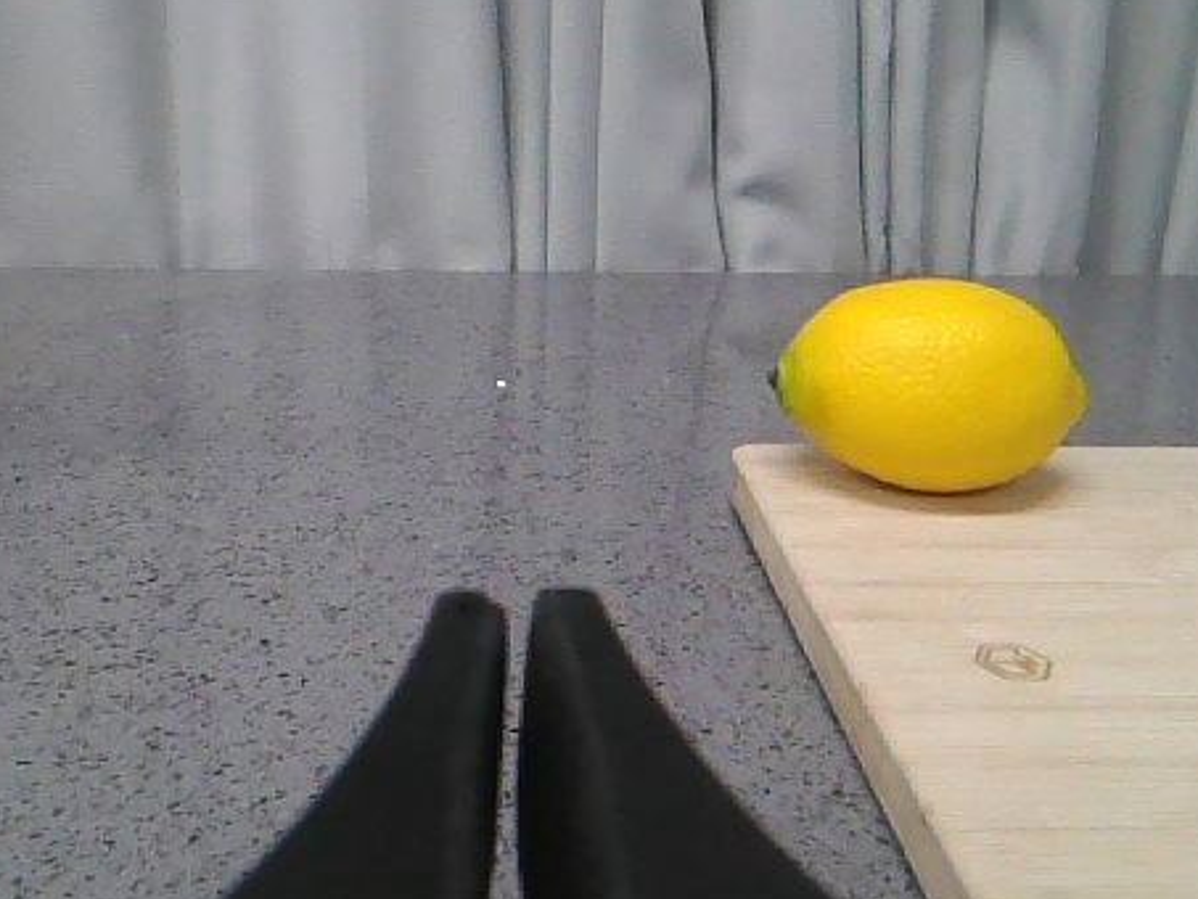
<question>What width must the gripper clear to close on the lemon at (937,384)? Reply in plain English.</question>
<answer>For the lemon at (937,384), the width is 2.9 inches.</answer>
